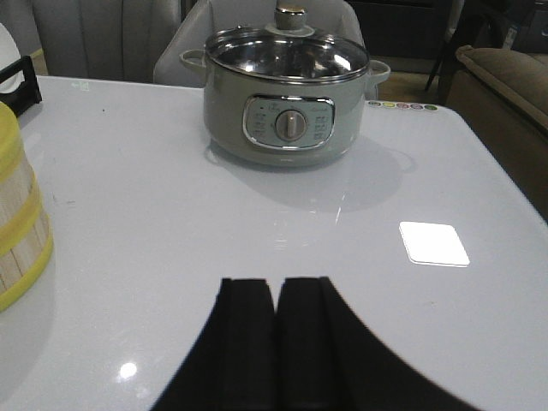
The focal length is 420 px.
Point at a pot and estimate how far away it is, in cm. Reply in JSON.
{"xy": [288, 83], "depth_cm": 52.1}
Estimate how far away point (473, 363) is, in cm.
37.5
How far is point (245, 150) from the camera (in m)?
0.581
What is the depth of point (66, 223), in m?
0.487
